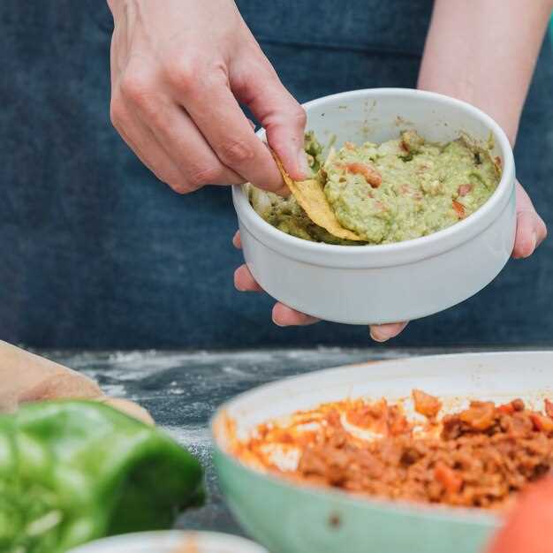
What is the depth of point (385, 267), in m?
0.950
